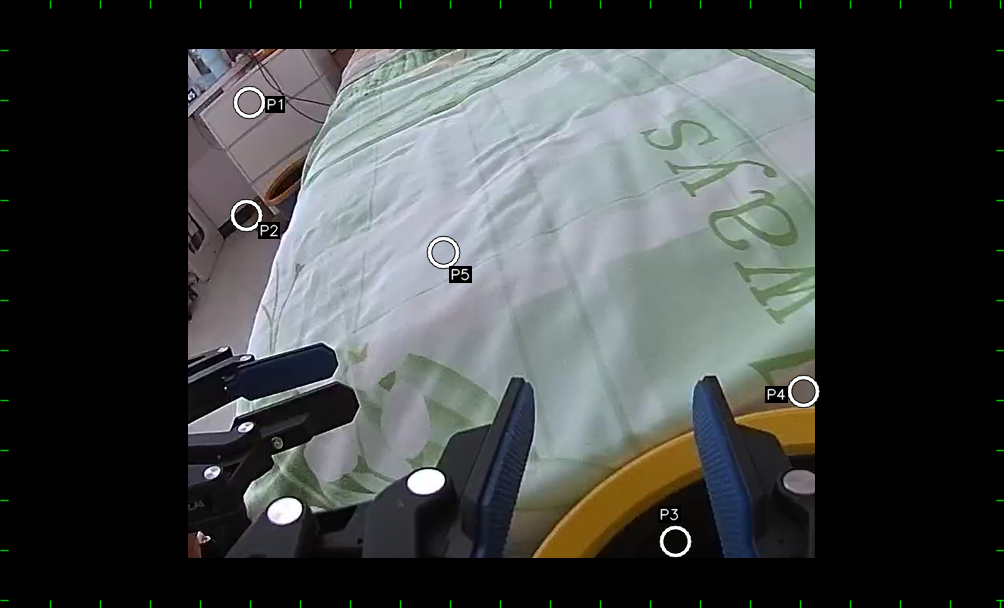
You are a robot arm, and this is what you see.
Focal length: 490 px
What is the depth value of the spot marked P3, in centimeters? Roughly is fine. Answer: 25
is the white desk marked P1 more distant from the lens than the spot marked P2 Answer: No
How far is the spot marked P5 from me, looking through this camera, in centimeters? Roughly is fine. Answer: 39
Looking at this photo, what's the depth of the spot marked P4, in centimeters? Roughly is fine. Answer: 22
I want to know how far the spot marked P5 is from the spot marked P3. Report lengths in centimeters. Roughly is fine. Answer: 27
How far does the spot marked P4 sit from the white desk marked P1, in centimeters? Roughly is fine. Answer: 220
